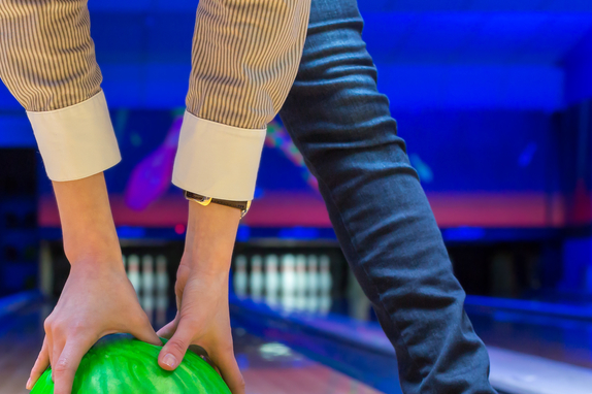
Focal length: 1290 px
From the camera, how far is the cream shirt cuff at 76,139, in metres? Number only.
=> 1.090
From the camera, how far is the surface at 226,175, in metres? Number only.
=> 1.108
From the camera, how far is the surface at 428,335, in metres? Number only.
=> 1.258
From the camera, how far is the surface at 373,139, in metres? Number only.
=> 1.296
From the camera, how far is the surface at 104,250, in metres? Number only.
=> 1.113
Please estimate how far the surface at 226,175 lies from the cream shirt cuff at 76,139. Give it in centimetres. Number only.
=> 13.2
